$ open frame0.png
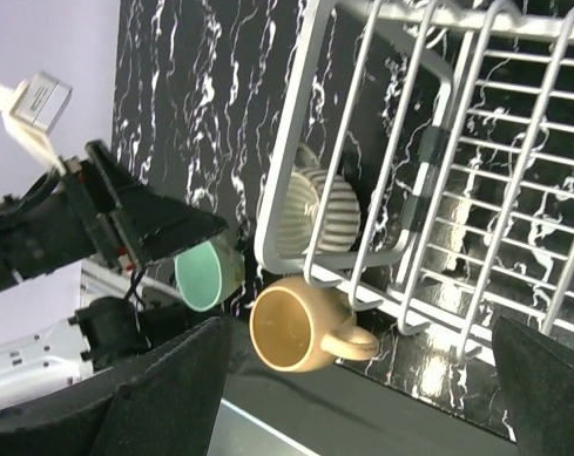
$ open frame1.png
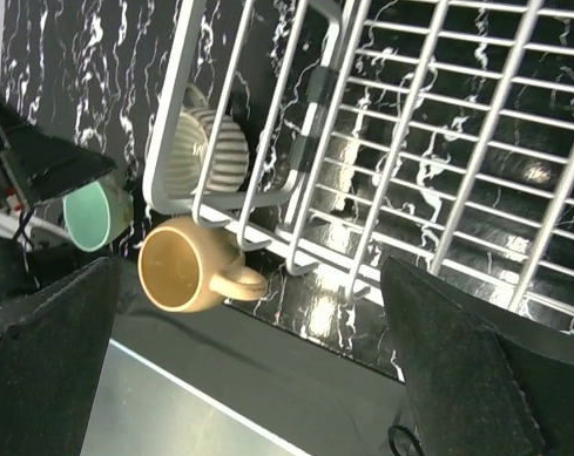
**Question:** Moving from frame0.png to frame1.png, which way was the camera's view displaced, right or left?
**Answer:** Right

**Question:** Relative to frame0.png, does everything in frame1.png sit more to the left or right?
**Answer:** Left

